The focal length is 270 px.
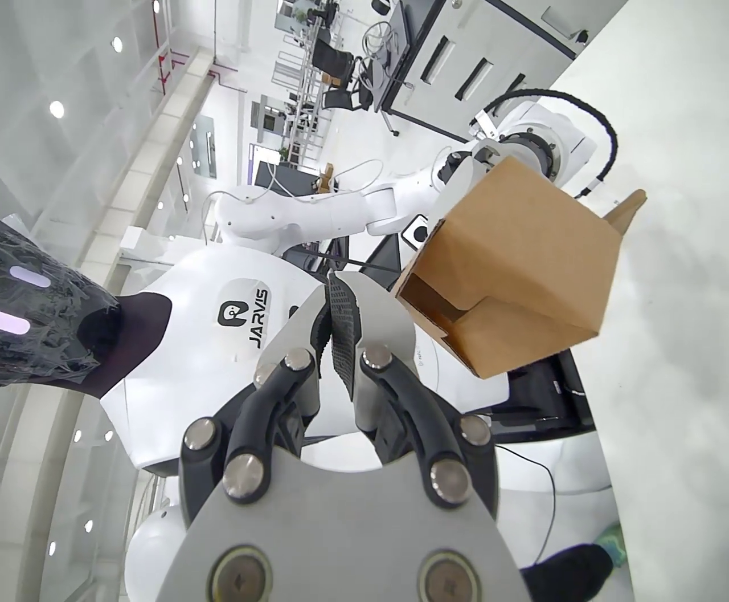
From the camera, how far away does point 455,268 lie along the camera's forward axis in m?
0.133

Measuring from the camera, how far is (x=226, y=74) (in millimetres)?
5215

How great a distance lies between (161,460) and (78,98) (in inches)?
219.92

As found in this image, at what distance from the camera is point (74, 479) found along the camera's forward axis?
3714 mm

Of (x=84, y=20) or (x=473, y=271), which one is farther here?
(x=84, y=20)

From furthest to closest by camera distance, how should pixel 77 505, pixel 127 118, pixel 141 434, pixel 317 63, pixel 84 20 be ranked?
pixel 127 118 → pixel 77 505 → pixel 84 20 → pixel 317 63 → pixel 141 434

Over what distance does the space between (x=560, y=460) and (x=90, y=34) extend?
638.0 centimetres

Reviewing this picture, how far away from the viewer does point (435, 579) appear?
43 millimetres

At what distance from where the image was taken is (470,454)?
6.5cm

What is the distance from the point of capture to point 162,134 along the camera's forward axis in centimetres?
468.7

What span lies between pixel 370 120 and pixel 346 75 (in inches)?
27.54

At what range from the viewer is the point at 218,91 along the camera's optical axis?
201.72 inches

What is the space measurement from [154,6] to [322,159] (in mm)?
3820

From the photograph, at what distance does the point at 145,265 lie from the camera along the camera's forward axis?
433.7 centimetres

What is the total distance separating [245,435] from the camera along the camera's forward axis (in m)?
0.063

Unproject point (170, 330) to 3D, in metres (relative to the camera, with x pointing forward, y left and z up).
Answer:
(0.299, 0.201, -0.042)

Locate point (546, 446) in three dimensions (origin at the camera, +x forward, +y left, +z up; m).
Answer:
(0.762, -0.572, -0.454)

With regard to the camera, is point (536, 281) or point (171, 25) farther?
point (171, 25)

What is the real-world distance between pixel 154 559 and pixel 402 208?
540 millimetres

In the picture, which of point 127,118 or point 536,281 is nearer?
point 536,281

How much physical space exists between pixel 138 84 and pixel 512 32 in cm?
632.6

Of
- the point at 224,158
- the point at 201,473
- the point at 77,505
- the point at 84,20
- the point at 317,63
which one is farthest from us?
the point at 224,158

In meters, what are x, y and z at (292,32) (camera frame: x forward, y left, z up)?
(4.343, 0.991, 4.348)
